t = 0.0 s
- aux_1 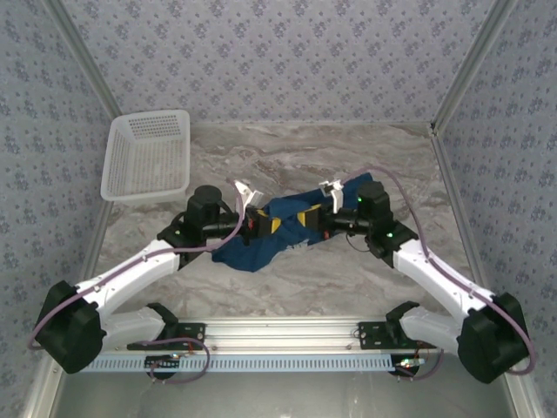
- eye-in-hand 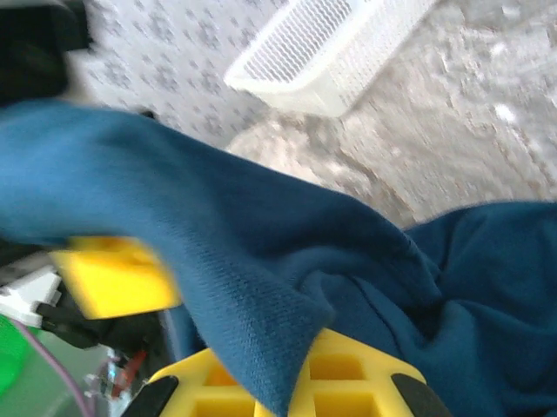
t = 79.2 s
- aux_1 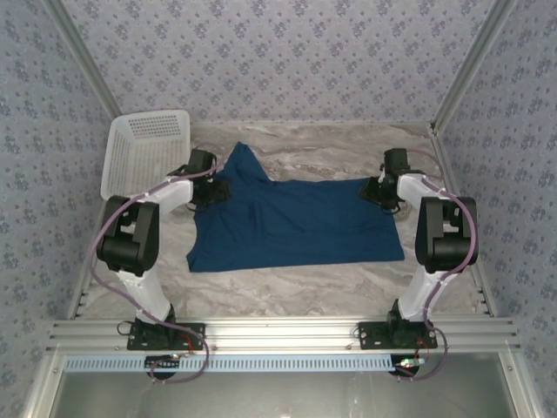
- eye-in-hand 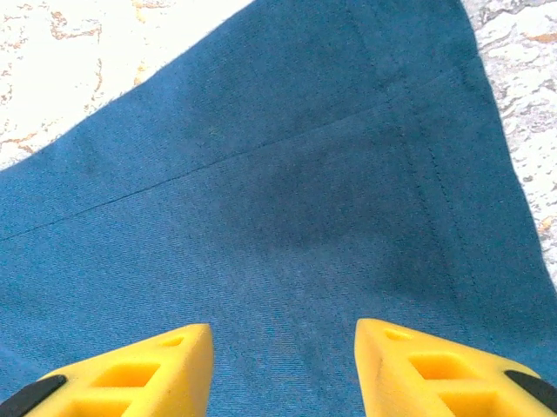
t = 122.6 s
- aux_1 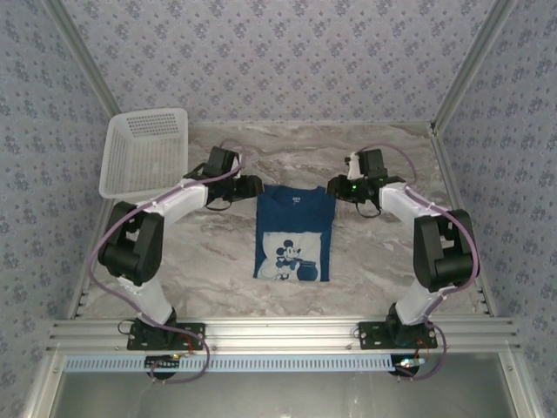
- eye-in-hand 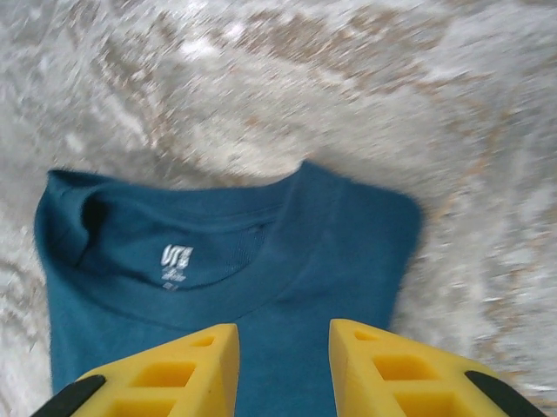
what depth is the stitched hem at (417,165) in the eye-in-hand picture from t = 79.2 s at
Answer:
It's about 102 millimetres away.
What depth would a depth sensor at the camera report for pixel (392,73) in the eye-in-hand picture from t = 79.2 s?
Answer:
101 millimetres or so.
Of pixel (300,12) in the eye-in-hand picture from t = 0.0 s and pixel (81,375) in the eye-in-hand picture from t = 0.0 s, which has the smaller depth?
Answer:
Should be pixel (81,375) in the eye-in-hand picture from t = 0.0 s.
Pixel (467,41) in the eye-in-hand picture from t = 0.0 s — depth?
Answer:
Estimated at 437 millimetres.
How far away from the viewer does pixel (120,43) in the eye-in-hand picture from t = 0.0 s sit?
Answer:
590 millimetres from the camera.
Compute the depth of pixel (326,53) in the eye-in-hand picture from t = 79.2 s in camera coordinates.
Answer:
106 millimetres, roughly.
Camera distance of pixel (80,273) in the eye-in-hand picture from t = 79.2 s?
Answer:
About 146 millimetres.
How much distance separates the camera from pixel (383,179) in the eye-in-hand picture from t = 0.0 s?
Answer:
Around 392 millimetres.
